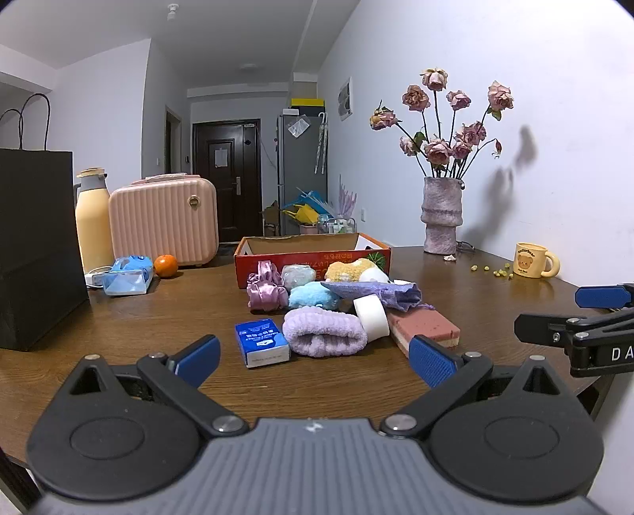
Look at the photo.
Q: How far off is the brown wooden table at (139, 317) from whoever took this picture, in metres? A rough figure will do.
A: 0.45 metres
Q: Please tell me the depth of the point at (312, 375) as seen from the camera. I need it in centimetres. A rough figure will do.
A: 32 centimetres
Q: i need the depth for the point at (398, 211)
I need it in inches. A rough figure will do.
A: 64 inches
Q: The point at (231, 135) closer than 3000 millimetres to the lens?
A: No
